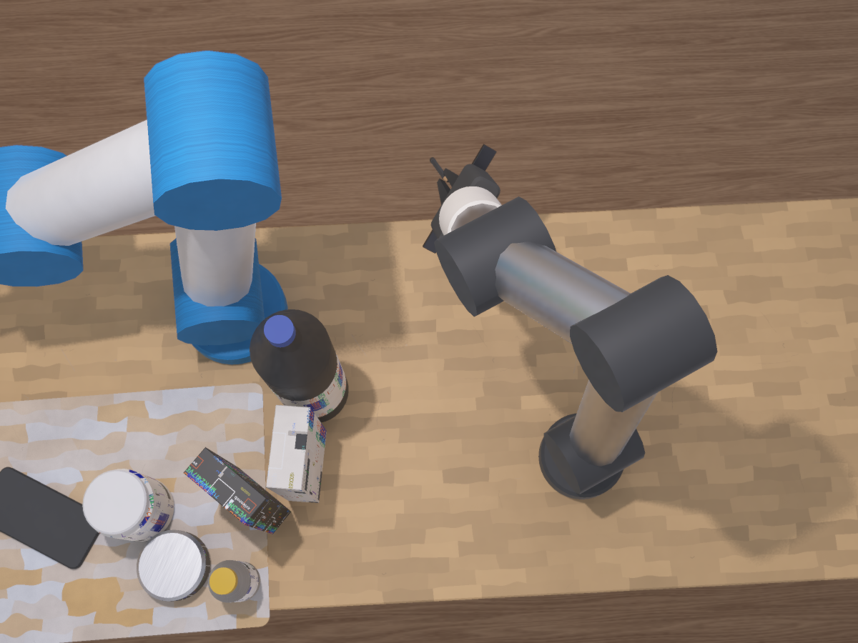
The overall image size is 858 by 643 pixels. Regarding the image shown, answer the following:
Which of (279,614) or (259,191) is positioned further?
(279,614)

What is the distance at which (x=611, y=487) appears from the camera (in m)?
1.198

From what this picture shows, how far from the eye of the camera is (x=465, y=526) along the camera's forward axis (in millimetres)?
1216

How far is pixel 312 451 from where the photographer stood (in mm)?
1132

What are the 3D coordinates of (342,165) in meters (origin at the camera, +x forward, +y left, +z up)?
(2.237, 0.202, 0.365)

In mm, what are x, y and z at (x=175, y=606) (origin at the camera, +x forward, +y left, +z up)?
(1191, 316, -355)

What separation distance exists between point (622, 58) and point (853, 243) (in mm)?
1130

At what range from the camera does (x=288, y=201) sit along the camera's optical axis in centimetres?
221.3

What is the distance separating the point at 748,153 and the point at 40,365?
165.6 centimetres

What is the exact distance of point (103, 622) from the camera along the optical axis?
118.6 centimetres

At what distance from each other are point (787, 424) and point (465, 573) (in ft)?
1.516

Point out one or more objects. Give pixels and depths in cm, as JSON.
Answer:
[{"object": "bottle", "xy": [234, 581], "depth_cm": 109.2}, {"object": "can", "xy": [173, 565], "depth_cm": 117.0}]

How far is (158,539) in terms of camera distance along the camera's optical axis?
1.178 metres

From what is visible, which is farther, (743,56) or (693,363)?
(743,56)

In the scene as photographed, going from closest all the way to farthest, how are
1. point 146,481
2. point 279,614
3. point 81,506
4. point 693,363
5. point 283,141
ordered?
point 693,363 < point 146,481 < point 81,506 < point 279,614 < point 283,141

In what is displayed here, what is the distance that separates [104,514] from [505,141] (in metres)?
1.428

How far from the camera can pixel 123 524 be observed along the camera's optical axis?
1103 mm

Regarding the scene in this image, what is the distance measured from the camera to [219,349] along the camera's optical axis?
124.4 centimetres
